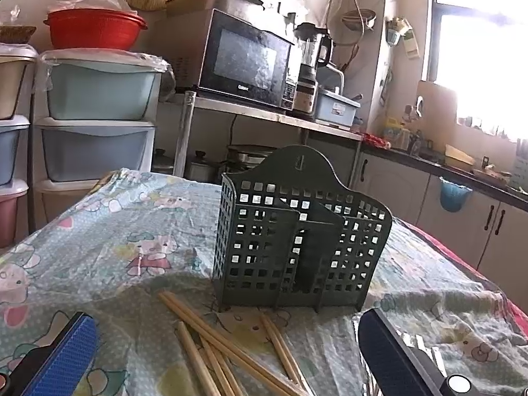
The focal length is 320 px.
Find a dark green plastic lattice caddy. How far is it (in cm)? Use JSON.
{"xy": [299, 239], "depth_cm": 30.0}
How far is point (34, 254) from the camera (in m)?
0.33
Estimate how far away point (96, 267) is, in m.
0.33
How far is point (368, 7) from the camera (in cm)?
157.4
